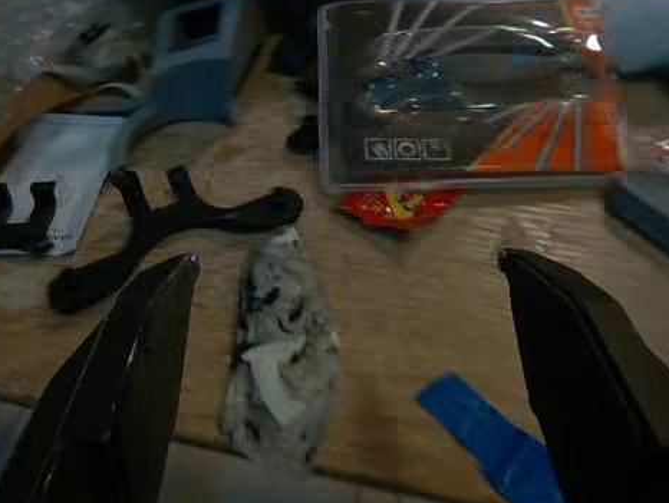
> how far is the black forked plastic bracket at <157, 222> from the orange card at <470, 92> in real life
13.5 cm
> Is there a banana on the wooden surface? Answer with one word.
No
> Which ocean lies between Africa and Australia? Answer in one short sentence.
The Indian Ocean lies between Africa and Australia.
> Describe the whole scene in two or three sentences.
A cluttered wooden surface is seen between two dark gripper fingers in dim light. On it are a clear plastic case with orange printing, black forked plastic parts, a shiny red and yellow wrapper, a grey speckled piece of material and a blue strip. A blue-grey object and a white packet sit toward the upper left.
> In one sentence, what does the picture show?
It shows a dimly lit, cluttered wooden work surface with assorted plastic parts, packaging and scraps, viewed between two dark gripper fingers.
